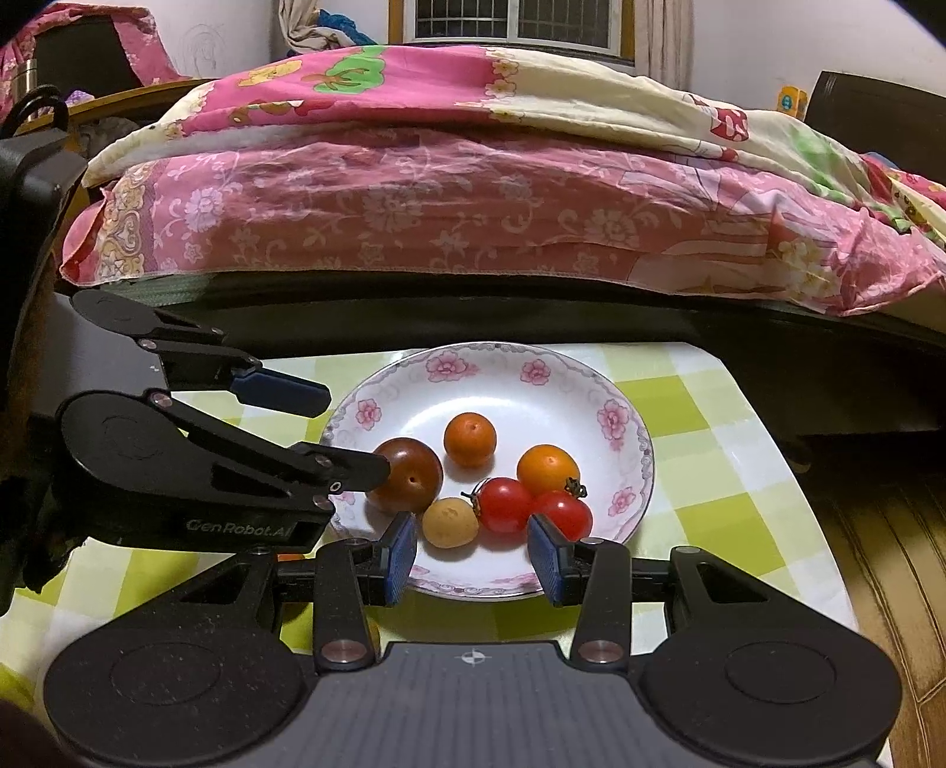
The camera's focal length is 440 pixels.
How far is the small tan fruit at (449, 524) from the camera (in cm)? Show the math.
True size ≈ 2.5 cm
Edges: (443, 499), (455, 547)
Apparent size = √((455 − 443)² + (547 − 499)²) = 49 px
Depth = focal length × true size ÷ apparent size = 440 × 2.5 ÷ 49 = 22.4 cm
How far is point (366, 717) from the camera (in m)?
0.043
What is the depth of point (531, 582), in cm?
17.6
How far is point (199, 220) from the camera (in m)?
0.282
